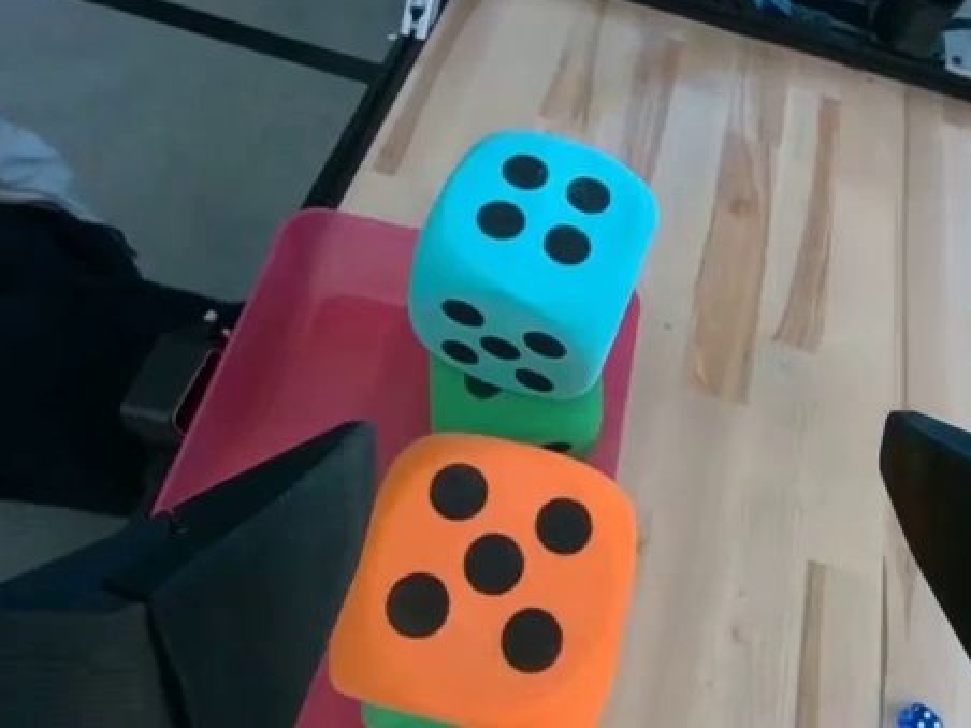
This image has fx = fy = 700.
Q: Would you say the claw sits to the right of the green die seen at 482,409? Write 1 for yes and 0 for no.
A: 1
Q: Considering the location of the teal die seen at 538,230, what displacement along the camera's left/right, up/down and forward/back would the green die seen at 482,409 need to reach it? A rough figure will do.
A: right: 27 mm; up: 69 mm; back: 52 mm
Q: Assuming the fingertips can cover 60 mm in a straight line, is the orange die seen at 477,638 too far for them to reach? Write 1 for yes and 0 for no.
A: 1
